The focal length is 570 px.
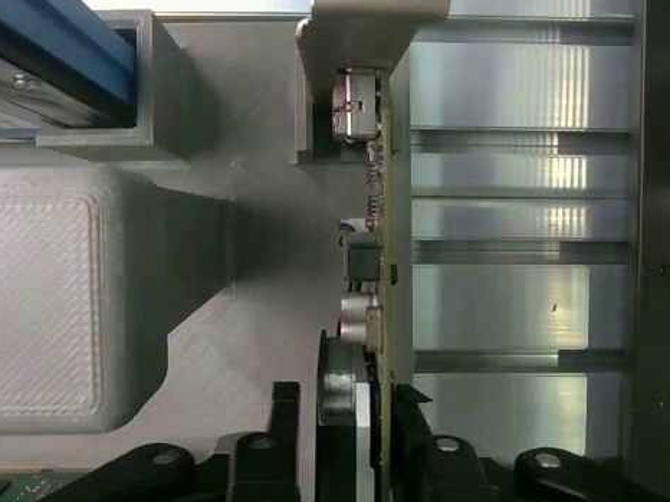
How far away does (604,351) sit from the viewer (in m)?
0.210

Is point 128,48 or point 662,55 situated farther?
point 662,55

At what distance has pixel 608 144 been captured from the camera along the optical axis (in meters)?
0.206

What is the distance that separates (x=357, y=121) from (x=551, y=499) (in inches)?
3.14

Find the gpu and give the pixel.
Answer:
(381, 233)

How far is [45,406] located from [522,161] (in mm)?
185

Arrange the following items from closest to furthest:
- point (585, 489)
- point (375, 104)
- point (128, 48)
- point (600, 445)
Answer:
point (585, 489) < point (375, 104) < point (128, 48) < point (600, 445)

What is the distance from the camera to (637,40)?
19.4 cm

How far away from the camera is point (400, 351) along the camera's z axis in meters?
0.203

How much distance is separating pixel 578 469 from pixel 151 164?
0.511ft

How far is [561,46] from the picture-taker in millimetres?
203

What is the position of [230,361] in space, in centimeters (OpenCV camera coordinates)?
(-3.7, 3.9, 19.9)

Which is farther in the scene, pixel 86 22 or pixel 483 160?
pixel 483 160

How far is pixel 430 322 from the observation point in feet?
0.681

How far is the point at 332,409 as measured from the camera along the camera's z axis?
125mm

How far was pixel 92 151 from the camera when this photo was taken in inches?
6.58

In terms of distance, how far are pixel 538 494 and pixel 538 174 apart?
0.135 m

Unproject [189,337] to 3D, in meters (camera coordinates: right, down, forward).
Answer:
(-0.051, 0.030, 0.198)

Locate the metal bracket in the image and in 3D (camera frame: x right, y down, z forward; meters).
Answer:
(364, 3), at (0.004, -0.034, 0.076)
